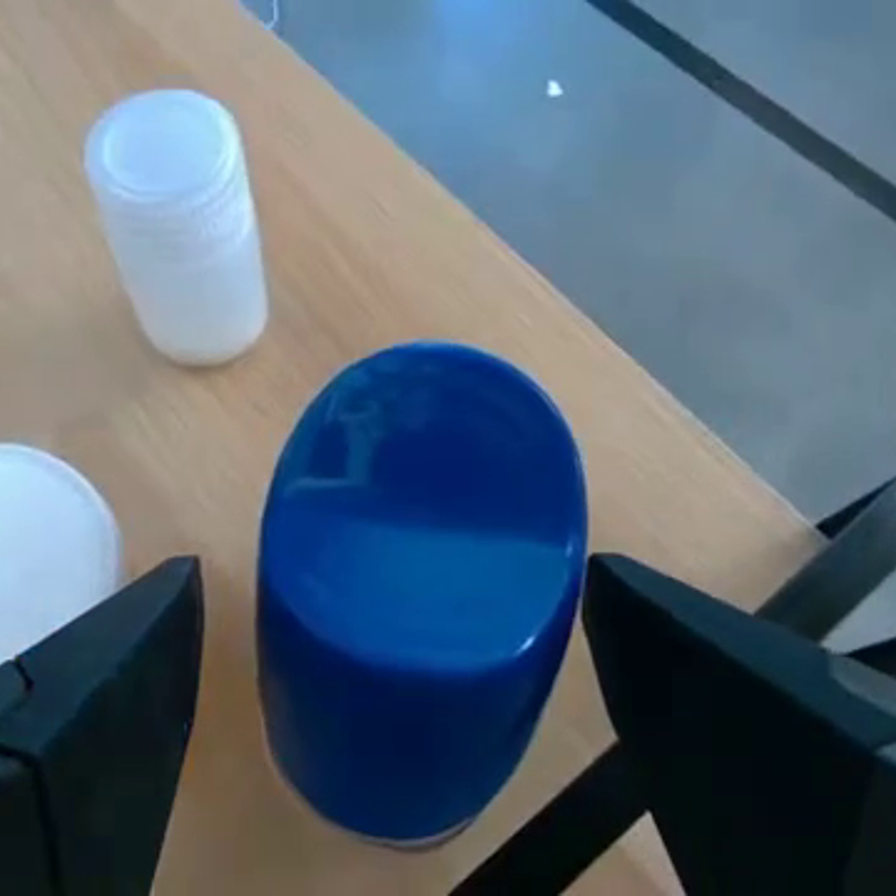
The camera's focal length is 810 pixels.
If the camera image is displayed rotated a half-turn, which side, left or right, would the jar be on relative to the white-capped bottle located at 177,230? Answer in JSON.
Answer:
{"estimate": "left"}
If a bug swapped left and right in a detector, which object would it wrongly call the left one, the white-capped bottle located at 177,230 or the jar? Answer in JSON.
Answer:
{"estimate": "the jar"}
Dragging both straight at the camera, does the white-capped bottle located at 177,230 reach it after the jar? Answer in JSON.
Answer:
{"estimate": "yes"}
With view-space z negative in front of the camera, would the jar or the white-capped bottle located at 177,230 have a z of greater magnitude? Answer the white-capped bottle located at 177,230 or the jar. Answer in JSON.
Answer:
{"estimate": "the white-capped bottle"}
